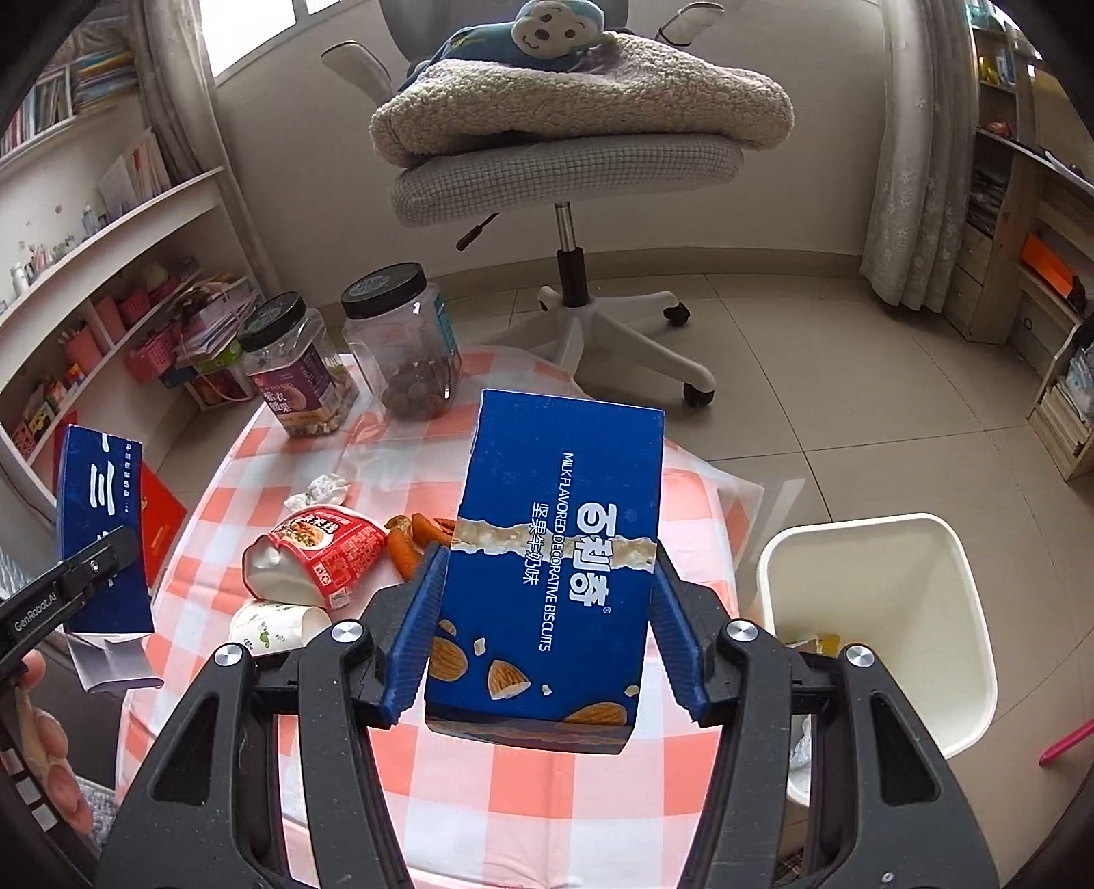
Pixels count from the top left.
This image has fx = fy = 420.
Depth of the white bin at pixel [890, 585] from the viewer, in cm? roughly 31.0 cm
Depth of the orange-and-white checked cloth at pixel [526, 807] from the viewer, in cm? roughly 19.6 cm
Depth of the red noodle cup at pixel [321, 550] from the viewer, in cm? roughly 29.3 cm
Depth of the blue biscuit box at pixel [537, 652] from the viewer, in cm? roughly 9.3 cm
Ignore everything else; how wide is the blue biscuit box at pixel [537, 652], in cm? roughly 5.1 cm
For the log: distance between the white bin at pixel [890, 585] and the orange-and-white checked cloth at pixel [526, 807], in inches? roughly 15.6 in
